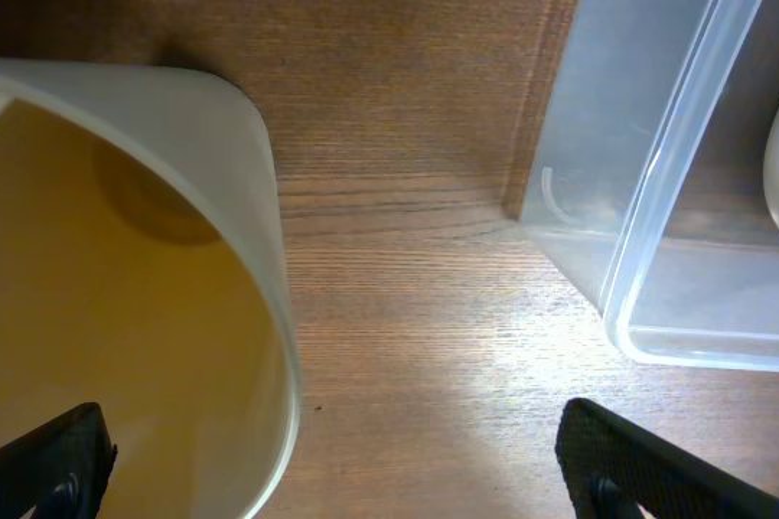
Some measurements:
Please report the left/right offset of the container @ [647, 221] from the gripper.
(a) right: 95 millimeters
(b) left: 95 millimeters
a
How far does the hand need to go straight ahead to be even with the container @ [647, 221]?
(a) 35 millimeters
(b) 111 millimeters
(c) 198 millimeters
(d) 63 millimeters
d
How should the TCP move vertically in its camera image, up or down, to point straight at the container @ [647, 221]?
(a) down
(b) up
b
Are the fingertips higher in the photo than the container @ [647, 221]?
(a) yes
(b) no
b
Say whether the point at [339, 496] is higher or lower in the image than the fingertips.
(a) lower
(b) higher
a
